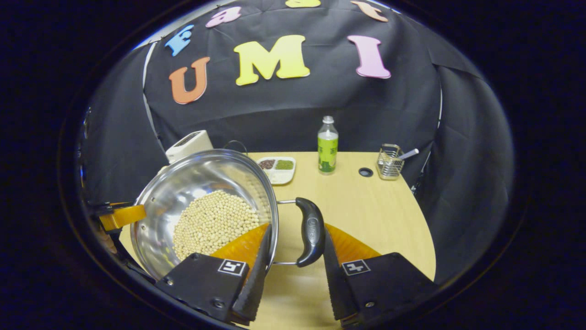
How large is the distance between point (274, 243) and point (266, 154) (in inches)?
22.32

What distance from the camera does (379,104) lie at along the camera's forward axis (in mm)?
559

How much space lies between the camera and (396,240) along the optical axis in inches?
9.81

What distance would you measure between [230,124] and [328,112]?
1.702 ft

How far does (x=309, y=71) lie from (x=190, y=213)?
0.724 metres

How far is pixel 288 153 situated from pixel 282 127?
17.4cm

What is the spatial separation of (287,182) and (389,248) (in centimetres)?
37.4

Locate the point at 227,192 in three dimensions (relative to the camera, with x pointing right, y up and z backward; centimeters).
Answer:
(-12.0, -4.9, -24.4)

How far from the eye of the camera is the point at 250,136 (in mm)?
756

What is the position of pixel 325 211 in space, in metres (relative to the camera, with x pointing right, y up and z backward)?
(0.083, -0.129, -0.370)

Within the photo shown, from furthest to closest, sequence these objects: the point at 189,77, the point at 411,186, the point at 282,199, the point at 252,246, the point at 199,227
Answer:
the point at 411,186
the point at 189,77
the point at 282,199
the point at 199,227
the point at 252,246

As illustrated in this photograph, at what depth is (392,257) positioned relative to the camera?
62 millimetres

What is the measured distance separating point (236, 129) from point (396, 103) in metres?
0.858

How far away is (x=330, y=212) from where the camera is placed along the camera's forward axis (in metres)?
0.366

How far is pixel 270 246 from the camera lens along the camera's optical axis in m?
0.114

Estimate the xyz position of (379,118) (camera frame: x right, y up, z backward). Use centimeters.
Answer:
(42.4, 28.2, -60.4)

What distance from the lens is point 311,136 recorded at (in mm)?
724

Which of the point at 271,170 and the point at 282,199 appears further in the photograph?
the point at 271,170

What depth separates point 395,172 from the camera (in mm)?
403

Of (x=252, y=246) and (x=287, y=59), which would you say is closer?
(x=252, y=246)

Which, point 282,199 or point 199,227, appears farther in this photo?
point 282,199

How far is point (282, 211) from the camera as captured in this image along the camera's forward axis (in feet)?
1.268

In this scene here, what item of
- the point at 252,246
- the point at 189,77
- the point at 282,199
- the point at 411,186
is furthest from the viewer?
the point at 411,186
